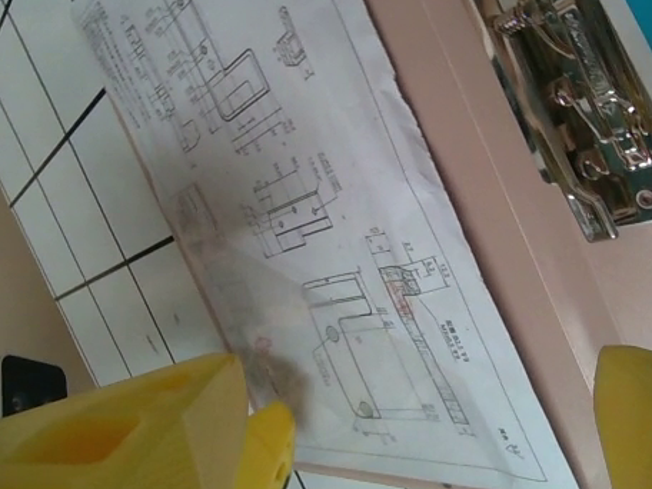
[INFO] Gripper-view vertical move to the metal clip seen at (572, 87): up
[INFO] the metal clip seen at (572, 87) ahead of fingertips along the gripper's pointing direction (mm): 85
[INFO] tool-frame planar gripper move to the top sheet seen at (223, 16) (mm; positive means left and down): [83, -24]
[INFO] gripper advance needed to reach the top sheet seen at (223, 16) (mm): 185
